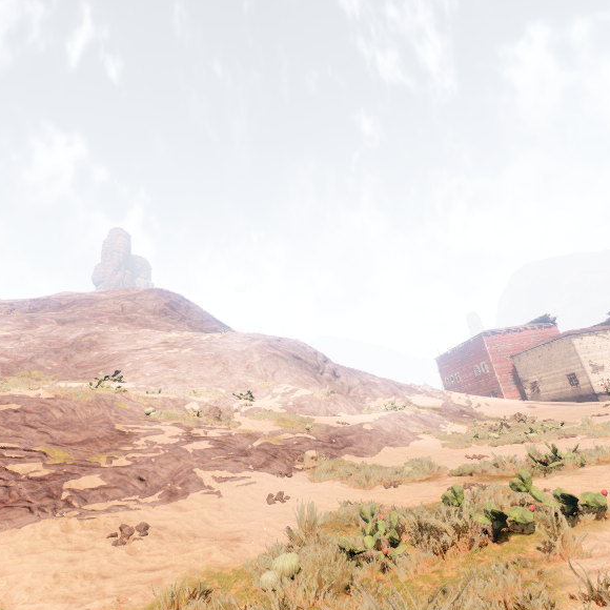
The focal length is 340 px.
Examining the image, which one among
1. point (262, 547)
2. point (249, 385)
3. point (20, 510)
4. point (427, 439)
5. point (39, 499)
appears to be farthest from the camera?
point (249, 385)

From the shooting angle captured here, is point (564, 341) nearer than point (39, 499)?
No

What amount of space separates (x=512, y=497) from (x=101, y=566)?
5.24 meters

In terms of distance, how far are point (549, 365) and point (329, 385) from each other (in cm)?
2902

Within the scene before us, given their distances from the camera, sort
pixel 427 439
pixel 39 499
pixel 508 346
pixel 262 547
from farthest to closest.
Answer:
pixel 508 346, pixel 427 439, pixel 39 499, pixel 262 547

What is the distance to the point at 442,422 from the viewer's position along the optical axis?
18695 mm

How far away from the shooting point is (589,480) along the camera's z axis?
5.02 meters

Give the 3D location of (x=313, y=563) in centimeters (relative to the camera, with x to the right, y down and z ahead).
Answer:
(9, 257, 336)

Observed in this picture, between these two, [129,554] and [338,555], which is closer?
[338,555]

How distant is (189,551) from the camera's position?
4.45 metres

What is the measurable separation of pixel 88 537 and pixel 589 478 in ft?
24.5

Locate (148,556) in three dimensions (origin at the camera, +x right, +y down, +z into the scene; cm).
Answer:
(-195, 317, 430)

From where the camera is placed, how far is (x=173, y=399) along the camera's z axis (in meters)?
13.3

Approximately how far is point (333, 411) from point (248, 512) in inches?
412

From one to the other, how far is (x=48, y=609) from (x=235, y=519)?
296 cm

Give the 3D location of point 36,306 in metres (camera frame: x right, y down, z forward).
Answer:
(-25.36, 0.23, 32.38)

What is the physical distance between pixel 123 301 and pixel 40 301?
7.30m

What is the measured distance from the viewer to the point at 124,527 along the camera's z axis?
521cm

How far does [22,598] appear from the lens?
3410 millimetres

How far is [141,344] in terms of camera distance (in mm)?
23443

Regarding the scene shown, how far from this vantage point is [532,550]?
9.90ft

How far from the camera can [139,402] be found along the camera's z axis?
38.3 feet

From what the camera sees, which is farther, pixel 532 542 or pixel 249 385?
pixel 249 385
